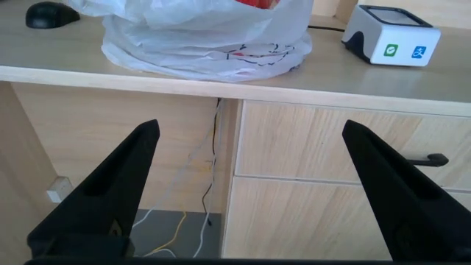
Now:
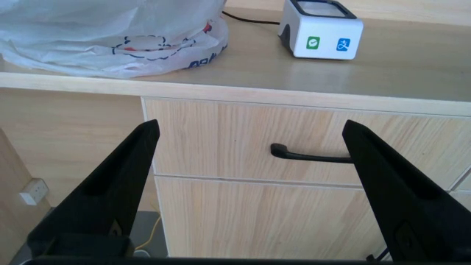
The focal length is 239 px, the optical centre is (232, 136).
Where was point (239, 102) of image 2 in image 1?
[337, 107]
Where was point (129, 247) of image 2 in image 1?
on the gripper
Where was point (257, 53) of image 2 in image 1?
[337, 59]
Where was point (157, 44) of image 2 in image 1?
[268, 51]
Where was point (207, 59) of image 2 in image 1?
[299, 65]
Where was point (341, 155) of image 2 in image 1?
[418, 158]
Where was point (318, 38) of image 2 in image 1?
[396, 46]
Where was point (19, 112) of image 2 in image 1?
[55, 112]
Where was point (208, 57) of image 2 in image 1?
[300, 63]
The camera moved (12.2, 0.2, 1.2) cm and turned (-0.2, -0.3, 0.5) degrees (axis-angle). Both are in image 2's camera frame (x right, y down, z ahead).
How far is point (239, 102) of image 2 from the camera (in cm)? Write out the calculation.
Match in image 1: (337, 107)
Lens distortion: small
Without the rotation = (337, 107) rotated by (0.2, 0.3, -0.5) degrees = (338, 105)
Parallax in x = 338 - 239 = 99 px
Pixels from centre = 338 - 232 = 106 px
Depth = (focal length · move right - pixels from centre · move ahead) / parallax = (239 · 12.2 - 106 · 1.2) / 99 = (2915.8 - 127.2) / 99 = 2788.6 / 99 = 28.2 cm
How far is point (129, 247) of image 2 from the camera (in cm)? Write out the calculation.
Match in image 1: it moves with the camera, so can't triangulate
Depth by eye ≈ 6.2 cm
